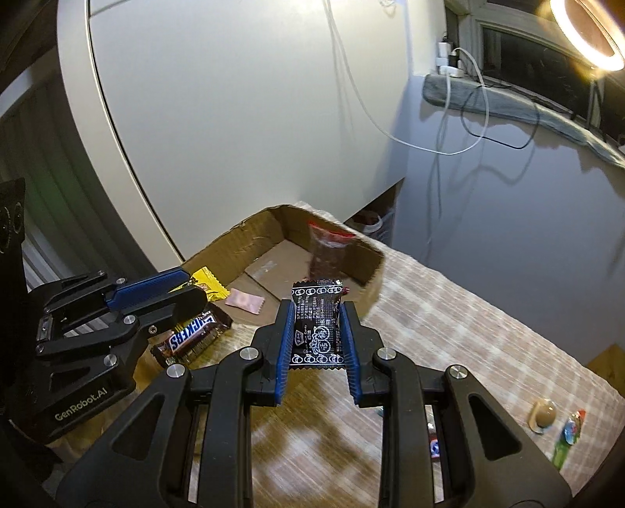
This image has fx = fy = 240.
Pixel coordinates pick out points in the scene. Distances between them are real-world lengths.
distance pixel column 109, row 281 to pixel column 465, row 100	66.2 centimetres
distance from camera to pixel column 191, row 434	5.0 centimetres
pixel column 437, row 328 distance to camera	21.9 centimetres
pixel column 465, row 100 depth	39.6 centimetres
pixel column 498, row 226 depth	50.8 centimetres
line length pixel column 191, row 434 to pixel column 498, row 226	71.4 centimetres
